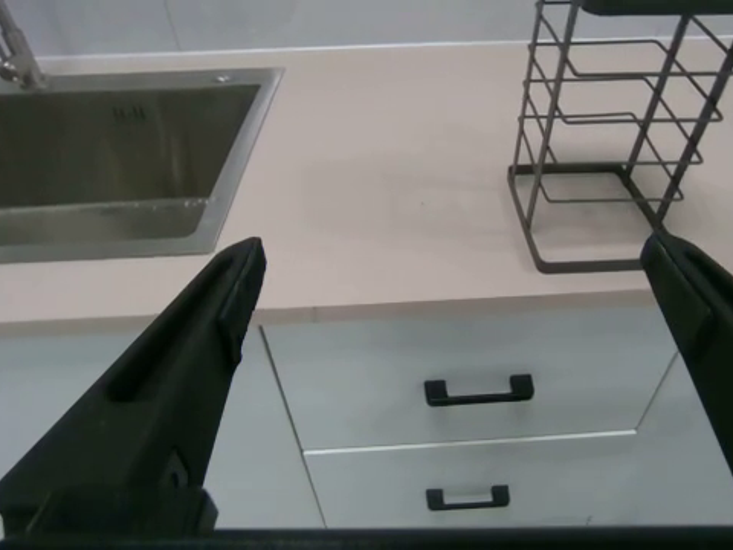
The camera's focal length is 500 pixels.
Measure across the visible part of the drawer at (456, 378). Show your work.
True span ≈ 34.7 cm
Endpoints: (283, 388), (665, 368)
Span in pixels = √((665 - 283)² + (388 - 368)²) = 383 px
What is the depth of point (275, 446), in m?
0.482
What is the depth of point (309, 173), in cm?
51.5
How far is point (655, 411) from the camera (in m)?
0.517
